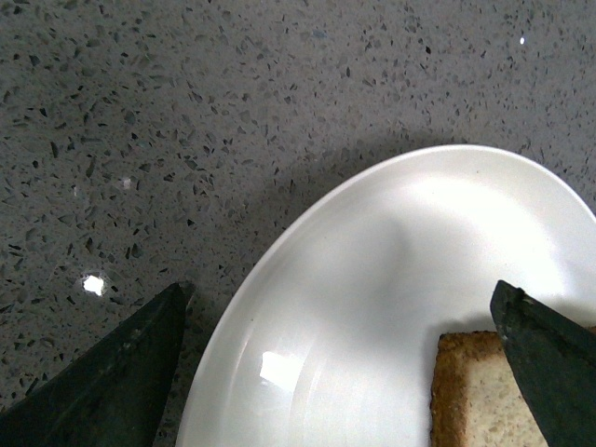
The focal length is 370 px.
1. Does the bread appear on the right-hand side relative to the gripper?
yes
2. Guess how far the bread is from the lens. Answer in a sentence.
Its depth is about 12.2 cm.
